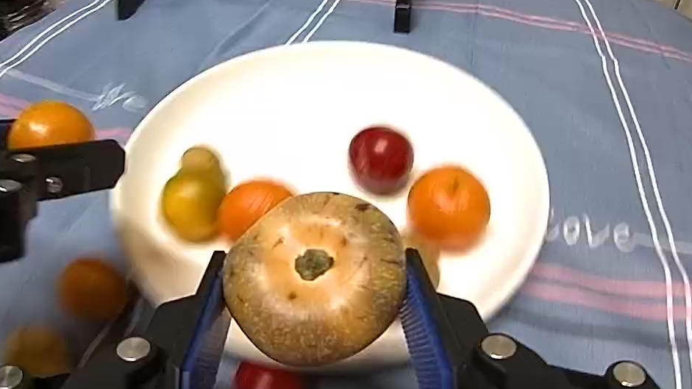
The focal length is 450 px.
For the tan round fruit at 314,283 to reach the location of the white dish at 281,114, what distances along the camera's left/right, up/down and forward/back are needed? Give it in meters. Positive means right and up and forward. (-0.026, 0.054, 0.234)
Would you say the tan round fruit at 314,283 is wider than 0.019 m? yes
